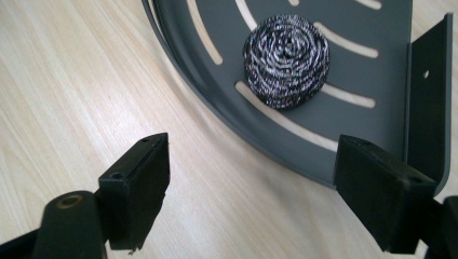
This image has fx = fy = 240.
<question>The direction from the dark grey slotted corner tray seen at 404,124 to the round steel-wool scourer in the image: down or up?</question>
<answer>up</answer>
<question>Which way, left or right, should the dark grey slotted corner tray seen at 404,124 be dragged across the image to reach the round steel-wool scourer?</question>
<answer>left</answer>
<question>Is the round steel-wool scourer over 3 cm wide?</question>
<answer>yep</answer>
